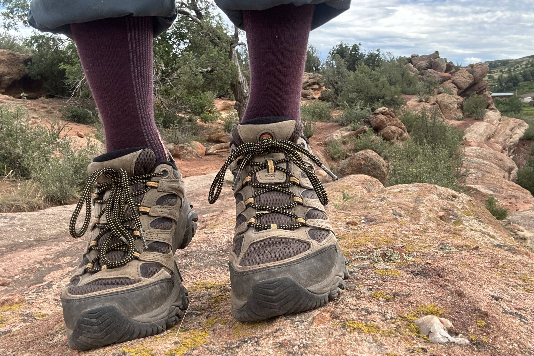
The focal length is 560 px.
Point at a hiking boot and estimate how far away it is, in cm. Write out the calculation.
Position in the image: (128, 251)
Edges: (110, 342), (147, 149)
Size in pixels = √((147 − 110)² + (342 − 149)²) = 197 px
True size ≈ 22.5 cm
Depth = focal length × true size / size in pixels = 560 × 22.5 / 197 = 64.0 cm
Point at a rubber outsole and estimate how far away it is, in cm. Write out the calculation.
Position in the image: (123, 325)
Edges: (76, 349), (197, 220)
Size in pixels = √((197 − 76)² + (349 − 220)²) = 177 px
True size ≈ 18.0 cm
Depth = focal length × true size / size in pixels = 560 × 18.0 / 177 = 56.9 cm
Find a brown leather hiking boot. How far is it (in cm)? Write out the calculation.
Position in the image: (278, 223)
Edges: (267, 118), (289, 313)
Size in pixels = √((289 − 267)² + (313 − 118)²) = 196 px
True size ≈ 22.2 cm
Depth = focal length × true size / size in pixels = 560 × 22.2 / 196 = 63.4 cm
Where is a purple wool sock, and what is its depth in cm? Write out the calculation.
Position in the image: (121, 79)
Edges: (107, 19), (158, 159)
Size in pixels = √((158 − 107)² + (159 − 19)²) = 149 px
True size ≈ 17.8 cm
Depth = focal length × true size / size in pixels = 560 × 17.8 / 149 = 66.9 cm
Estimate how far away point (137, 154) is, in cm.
66.5
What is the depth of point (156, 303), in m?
0.61
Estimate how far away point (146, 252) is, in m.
0.64
